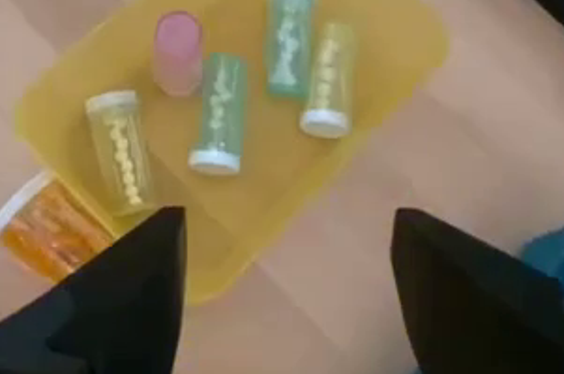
<question>I'd like to know the width of the pink bottle located at <180, 32>.</question>
<answer>~2.2cm.</answer>
<question>Please report the distance between the lens and the white cap located at <321, 122>.</question>
<answer>~32.6cm.</answer>
